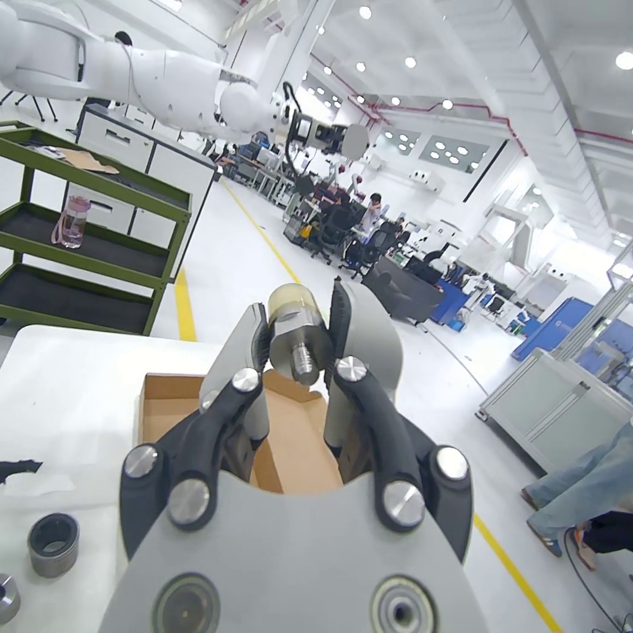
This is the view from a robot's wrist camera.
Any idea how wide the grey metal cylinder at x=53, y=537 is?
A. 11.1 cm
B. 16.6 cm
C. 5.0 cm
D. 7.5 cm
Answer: C.
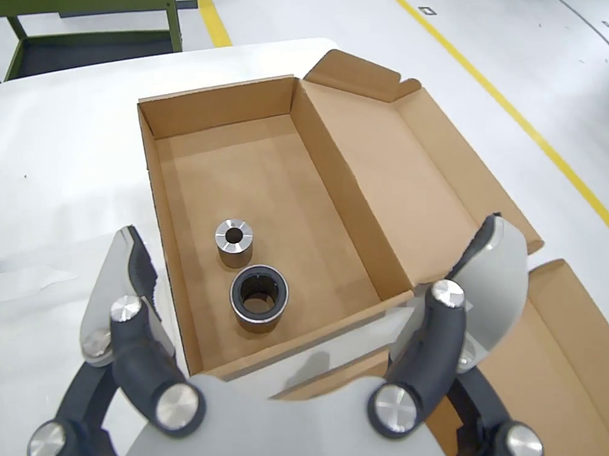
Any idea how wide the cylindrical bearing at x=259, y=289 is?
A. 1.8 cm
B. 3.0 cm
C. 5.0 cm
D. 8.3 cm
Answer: C.
